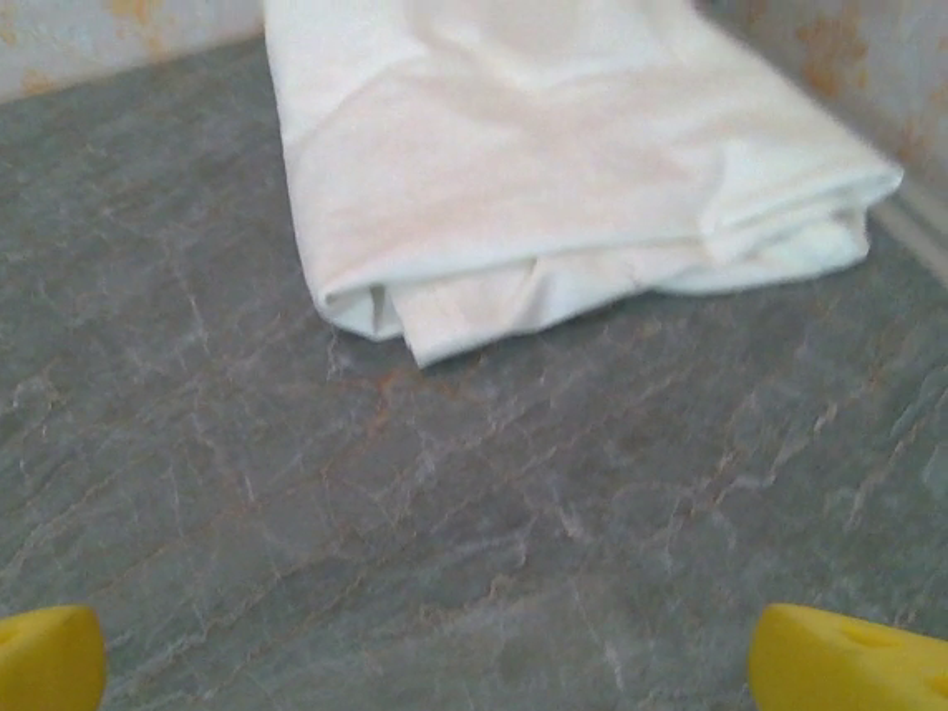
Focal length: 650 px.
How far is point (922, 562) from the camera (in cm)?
18.7
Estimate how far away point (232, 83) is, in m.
0.349
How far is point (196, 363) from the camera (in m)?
0.249
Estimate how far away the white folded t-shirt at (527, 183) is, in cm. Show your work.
Actual size ≈ 23.6 cm
Edge pixels: (287, 183), (900, 183)
Apparent size = 900 - 287 = 613 px
Distance from the camera = focal length × actual size / apparent size = 650 × 23.6 / 613 = 25.0 cm
